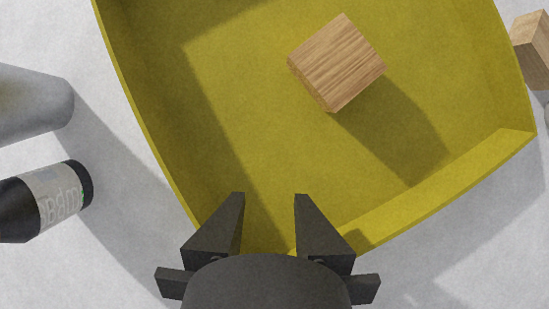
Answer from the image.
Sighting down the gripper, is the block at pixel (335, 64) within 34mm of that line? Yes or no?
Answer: No.
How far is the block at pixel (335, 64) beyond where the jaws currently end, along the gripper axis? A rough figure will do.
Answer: 14mm.
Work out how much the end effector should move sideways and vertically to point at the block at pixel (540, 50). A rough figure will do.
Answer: 214mm to the right, 101mm up.
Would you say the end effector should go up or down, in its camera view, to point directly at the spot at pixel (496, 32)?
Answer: Up.
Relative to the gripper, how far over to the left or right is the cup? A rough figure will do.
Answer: 160mm to the left.
